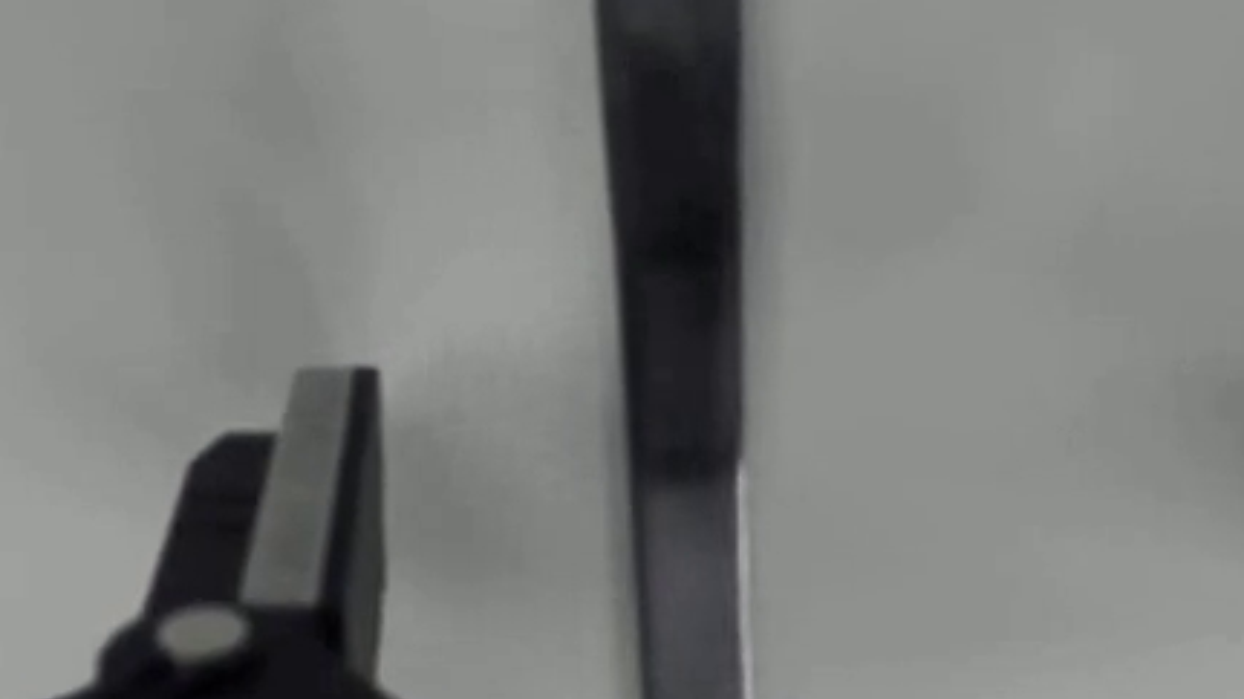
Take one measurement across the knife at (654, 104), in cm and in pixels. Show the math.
Physical size ≈ 1.1 cm
Edges: (602, 107), (743, 101)
Size in the image = √((743 - 602)² + (107 - 101)²) = 141 px
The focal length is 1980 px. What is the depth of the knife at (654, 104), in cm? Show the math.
Depth = focal length × physical size / size in the image = 1980 × 1.1 / 141 = 15.4 cm
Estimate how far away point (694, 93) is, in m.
0.154
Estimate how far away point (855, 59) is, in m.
0.154
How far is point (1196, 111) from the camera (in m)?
0.153
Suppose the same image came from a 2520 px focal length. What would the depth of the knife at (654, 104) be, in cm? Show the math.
Depth = focal length × physical size / size in the image = 2520 × 1.1 / 141 = 19.7 cm
